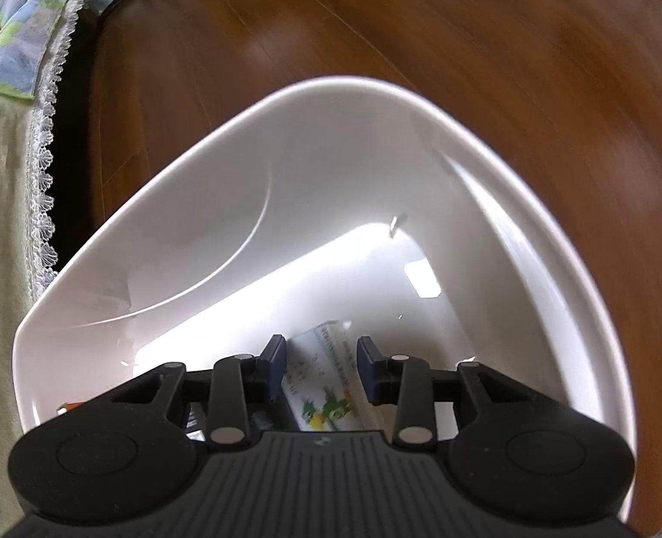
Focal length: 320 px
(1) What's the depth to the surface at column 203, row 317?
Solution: Approximately 209 millimeters.
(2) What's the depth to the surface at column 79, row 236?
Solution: Approximately 534 millimeters.
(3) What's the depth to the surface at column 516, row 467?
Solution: Approximately 43 millimeters.
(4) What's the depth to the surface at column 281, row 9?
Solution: Approximately 483 millimeters.
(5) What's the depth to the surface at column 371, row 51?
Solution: Approximately 409 millimeters.
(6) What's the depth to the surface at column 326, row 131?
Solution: Approximately 114 millimeters.
